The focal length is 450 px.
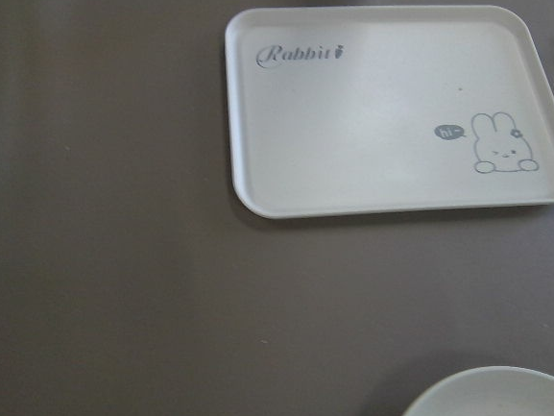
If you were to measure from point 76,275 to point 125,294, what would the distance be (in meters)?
0.04

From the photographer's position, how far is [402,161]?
1.320 feet

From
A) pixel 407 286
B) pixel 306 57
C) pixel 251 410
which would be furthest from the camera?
pixel 306 57

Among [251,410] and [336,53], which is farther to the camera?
[336,53]

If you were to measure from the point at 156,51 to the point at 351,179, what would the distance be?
22.9cm

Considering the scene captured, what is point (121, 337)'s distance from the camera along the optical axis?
33.6 cm

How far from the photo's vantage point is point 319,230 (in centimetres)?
37.6

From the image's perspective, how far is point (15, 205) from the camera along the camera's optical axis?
0.37m

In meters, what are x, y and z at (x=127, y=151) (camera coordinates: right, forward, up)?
(-0.133, 0.396, 0.050)

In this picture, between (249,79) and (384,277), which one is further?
(249,79)

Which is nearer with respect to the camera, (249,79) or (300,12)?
(249,79)

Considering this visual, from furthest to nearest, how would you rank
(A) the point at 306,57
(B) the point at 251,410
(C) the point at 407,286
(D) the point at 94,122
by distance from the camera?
1. (A) the point at 306,57
2. (D) the point at 94,122
3. (C) the point at 407,286
4. (B) the point at 251,410

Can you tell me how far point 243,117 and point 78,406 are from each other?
0.884 feet

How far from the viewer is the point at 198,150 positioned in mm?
400

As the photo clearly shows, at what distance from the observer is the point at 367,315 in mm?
350

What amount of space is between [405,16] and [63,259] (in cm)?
40.3

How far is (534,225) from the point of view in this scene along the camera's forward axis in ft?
1.27

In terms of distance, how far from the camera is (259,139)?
0.40m

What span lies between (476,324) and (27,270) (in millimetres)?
358

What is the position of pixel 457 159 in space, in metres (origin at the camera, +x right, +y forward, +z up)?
(0.163, 0.406, 0.044)

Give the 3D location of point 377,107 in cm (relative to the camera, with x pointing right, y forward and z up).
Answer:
(9.5, 42.4, 9.5)

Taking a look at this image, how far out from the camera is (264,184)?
1.270 feet

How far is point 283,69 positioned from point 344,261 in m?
0.20
